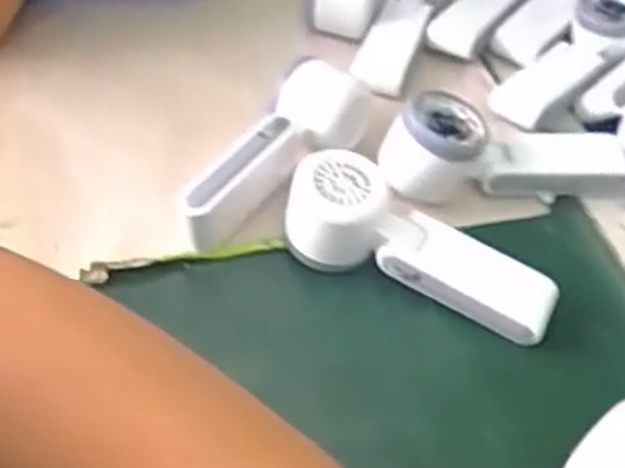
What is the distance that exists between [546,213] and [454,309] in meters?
0.12

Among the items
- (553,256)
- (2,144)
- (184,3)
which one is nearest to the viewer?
(553,256)

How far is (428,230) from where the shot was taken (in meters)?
0.52

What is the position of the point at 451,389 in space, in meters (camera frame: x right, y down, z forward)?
(0.081, 0.091, 0.487)

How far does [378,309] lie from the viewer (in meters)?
0.52

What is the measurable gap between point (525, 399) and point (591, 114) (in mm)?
258

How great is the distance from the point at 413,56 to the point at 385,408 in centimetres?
34.1

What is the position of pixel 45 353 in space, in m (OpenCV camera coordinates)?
(-0.076, 0.034, 0.240)

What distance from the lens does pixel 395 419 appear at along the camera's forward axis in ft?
1.59

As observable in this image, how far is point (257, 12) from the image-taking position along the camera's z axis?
2.477 ft

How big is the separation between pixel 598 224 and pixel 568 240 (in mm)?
31

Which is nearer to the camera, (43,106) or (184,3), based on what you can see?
(43,106)

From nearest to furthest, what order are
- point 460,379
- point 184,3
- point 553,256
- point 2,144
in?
point 460,379, point 553,256, point 2,144, point 184,3

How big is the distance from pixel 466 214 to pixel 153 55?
12.27 inches

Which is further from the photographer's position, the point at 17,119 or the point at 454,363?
the point at 17,119

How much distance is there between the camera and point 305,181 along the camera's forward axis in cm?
50.4

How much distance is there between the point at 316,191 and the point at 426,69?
265mm

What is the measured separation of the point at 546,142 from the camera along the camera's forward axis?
1.943 feet

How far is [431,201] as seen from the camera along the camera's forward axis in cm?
56.9

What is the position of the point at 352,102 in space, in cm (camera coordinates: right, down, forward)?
(2.8, -9.1, 59.2)

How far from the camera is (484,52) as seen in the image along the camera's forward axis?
0.71m

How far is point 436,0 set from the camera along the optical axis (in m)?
0.73

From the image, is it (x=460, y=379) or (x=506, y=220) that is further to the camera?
(x=506, y=220)
